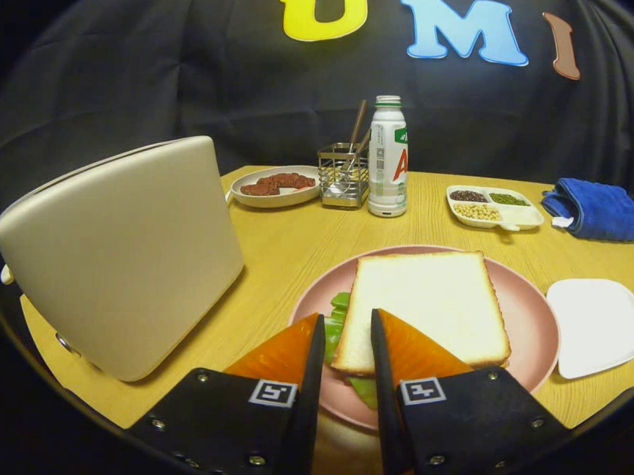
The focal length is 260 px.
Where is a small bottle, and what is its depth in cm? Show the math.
Location: (387, 143)
Edge pixels: (369, 156), (407, 156)
Size in the image = 407 - 369 = 38 px
Real size ≈ 5.5 cm
Depth = focal length · real size / size in the image = 260 · 5.5 / 38 = 37.6 cm
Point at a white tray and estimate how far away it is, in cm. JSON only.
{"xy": [520, 215], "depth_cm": 34.4}
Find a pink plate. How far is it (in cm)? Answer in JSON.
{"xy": [530, 324], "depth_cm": 15.4}
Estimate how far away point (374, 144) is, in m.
0.353
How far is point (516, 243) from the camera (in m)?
0.301
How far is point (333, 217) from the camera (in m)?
0.402
